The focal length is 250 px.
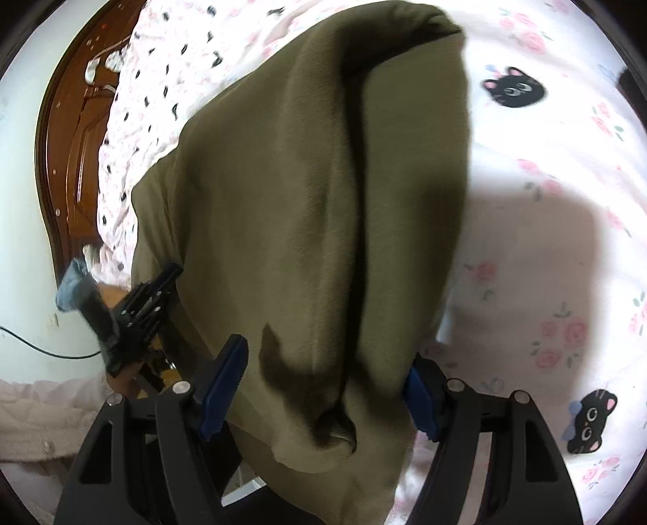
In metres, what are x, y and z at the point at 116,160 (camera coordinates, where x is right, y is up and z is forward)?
(-0.699, 0.383, 0.589)

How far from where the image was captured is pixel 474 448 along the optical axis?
0.137ft

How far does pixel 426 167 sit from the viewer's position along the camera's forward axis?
7.7 centimetres

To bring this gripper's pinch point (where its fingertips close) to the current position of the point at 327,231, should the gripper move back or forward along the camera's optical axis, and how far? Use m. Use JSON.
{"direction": "back", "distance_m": 0.030}

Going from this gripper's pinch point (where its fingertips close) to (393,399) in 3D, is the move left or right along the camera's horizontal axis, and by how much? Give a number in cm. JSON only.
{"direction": "right", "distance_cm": 3.0}

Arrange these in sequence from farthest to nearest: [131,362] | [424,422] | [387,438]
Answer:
[131,362]
[387,438]
[424,422]

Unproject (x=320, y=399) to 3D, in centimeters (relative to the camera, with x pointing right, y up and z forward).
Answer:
(0.1, -6.3, 11.1)

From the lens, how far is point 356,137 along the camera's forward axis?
9.3 cm

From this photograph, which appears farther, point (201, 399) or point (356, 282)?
point (356, 282)

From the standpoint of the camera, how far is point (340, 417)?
0.376ft

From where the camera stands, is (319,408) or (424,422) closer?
(424,422)

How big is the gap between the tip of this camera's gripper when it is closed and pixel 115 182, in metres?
0.92

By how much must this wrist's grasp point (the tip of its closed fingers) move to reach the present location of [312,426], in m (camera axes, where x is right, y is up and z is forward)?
(-0.004, -0.044, -0.018)

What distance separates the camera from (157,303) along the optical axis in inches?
8.81

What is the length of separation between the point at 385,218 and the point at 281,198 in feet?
0.17

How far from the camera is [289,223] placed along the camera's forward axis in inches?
4.30

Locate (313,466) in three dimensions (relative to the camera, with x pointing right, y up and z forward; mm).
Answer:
(-3, -119, 119)

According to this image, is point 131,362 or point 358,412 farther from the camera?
point 131,362

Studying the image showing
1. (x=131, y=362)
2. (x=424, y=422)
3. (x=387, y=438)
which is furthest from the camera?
(x=131, y=362)

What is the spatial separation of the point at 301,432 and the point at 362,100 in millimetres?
162

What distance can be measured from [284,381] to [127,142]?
90.0 cm

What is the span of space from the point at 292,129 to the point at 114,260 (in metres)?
0.94

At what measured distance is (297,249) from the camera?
10.9 cm

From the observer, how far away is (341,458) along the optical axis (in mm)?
113

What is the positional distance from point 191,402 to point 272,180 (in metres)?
0.10

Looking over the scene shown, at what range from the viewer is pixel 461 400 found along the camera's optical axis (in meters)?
0.06

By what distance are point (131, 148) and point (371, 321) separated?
0.89 metres
